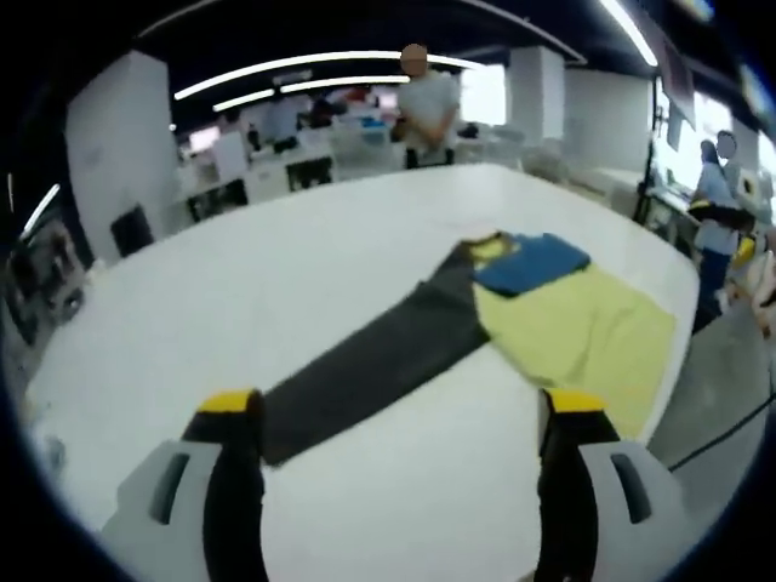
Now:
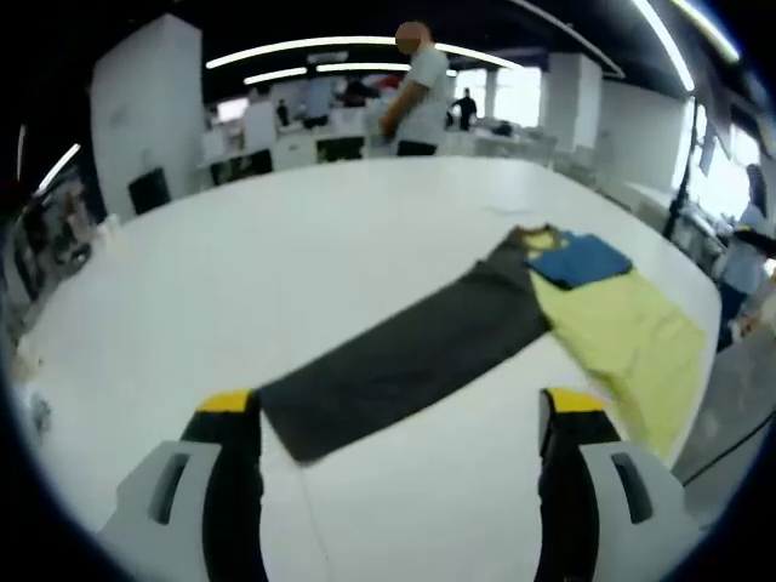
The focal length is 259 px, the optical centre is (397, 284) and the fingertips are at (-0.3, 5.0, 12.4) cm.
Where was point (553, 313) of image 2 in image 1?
[493, 323]
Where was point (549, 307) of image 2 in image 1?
[489, 318]
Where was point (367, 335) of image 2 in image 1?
[329, 354]
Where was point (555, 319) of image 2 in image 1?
[495, 329]
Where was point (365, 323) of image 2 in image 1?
[329, 342]
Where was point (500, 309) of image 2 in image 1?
[439, 326]
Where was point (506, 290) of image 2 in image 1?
[447, 306]
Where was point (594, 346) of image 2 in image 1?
[537, 351]
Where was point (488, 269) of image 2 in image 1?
[430, 288]
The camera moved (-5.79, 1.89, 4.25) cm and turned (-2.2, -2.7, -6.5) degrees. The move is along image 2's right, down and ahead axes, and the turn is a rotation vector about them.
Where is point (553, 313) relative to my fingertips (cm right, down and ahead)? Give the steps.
In image 1: (493, 323)
Lens distortion: too large to triangulate
Depth ≈ 27.7 cm
Right of the camera ≈ 19.3 cm
Down from the camera ≈ 3.6 cm
Offset = (right, down, depth) - fingertips = (19.3, 3.6, 27.7) - (-0.3, 5.0, 12.4) = (19.6, -1.4, 15.3) cm
Between the fingers? no
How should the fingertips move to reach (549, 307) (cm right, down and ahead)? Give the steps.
In image 1: (489, 318)
Lens distortion: too large to triangulate
Depth ≈ 28.9 cm
Right of the camera ≈ 19.5 cm
Down from the camera ≈ 2.9 cm
Offset = (right, down, depth) - fingertips = (19.5, 2.9, 28.9) - (-0.3, 5.0, 12.4) = (19.8, -2.1, 16.5) cm
Between the fingers? no
